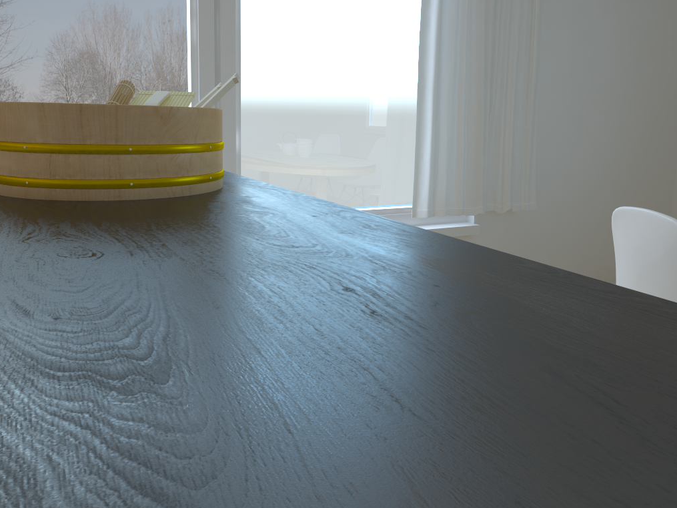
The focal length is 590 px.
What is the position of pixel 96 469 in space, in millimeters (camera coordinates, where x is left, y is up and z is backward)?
(87, -77, -216)

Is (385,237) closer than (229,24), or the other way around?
(385,237)

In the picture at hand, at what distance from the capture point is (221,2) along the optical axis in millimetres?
2317

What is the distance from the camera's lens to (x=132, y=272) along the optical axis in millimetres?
476

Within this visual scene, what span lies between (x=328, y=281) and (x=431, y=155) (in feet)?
7.88

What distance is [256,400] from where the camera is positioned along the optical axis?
0.27m

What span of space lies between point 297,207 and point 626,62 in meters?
3.31

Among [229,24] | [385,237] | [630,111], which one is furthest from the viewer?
[630,111]

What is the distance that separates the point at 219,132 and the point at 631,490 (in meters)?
0.89

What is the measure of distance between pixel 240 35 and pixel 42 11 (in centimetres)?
74

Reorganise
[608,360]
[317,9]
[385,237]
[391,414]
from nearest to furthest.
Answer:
1. [391,414]
2. [608,360]
3. [385,237]
4. [317,9]

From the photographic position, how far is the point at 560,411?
268 mm

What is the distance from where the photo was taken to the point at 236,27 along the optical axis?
2385 millimetres

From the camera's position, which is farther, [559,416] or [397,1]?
[397,1]

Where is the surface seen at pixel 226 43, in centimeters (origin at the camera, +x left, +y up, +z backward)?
(46, 86, -236)

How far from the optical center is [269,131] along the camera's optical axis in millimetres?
2568

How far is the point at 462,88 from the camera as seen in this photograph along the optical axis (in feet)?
9.08

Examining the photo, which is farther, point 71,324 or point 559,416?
point 71,324

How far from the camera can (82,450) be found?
23cm

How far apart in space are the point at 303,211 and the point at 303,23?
6.50 feet

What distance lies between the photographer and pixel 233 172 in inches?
98.3

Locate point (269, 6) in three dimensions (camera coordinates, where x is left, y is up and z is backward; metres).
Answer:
(0.29, 1.05, -2.45)

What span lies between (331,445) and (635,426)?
131 mm
